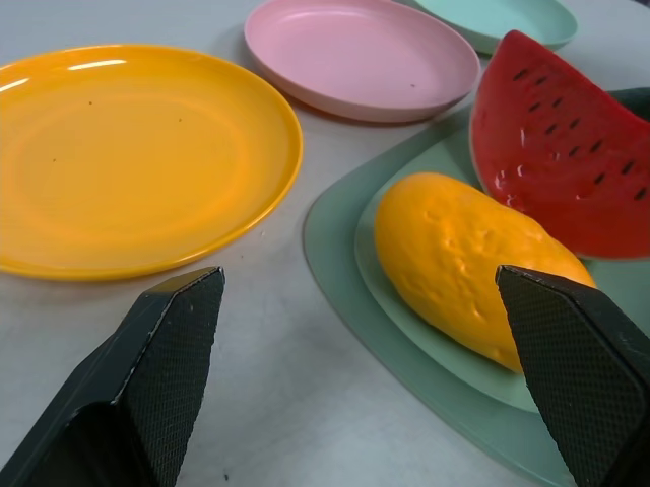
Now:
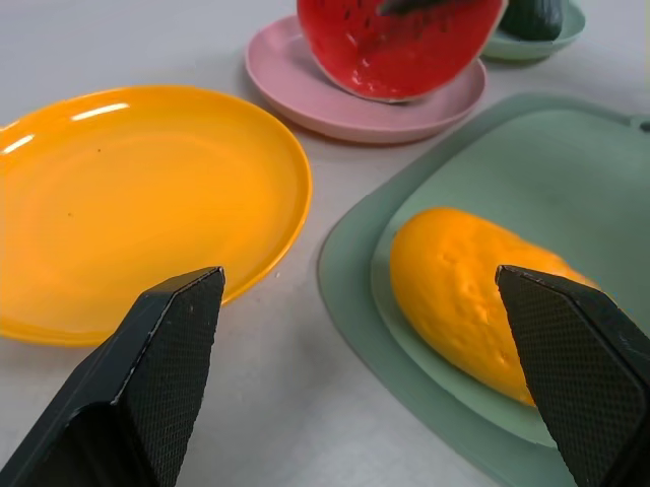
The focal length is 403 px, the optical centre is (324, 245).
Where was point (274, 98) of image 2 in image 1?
[272, 68]
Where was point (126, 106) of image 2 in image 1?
[122, 62]
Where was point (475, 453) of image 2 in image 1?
[446, 407]
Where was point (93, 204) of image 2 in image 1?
[82, 152]
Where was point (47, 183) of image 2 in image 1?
[35, 128]
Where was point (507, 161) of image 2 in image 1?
hidden
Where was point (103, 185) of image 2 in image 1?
[93, 135]
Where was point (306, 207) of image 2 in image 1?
[296, 169]
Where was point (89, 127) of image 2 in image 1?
[83, 79]
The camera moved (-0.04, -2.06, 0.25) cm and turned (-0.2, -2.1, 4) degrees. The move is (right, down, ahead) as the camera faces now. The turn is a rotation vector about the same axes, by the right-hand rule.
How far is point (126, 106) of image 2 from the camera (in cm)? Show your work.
Match in image 1: (122, 62)
Lens distortion: small
Corrected for the turn = (122, 62) rotated by (0.2, 2.1, -4) degrees = (128, 77)
Parallax in y = 77 - 106 = -29 px
Pixels from centre = 77 - 245 = -168 px
Depth = (focal length * move down - pixels from centre * move ahead) / parallax = (403 * (-2.06) - (-168) * 0.25) / (-29) = (-830.18 - (-42)) / (-29) = -788.18 / (-29) = 27.2 cm
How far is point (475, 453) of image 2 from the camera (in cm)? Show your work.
Match in image 1: (446, 407)
Lens distortion: small
Corrected for the turn = (446, 407) rotated by (0.2, 2.1, -4) degrees = (473, 398)
Parallax in y = 398 - 453 = -55 px
Pixels from centre = 398 - 245 = 153 px
Depth = (focal length * move down - pixels from centre * move ahead) / parallax = (403 * (-2.06) - 153 * 0.25) / (-55) = (-830.18 - 38.25) / (-55) = -868.43 / (-55) = 15.8 cm
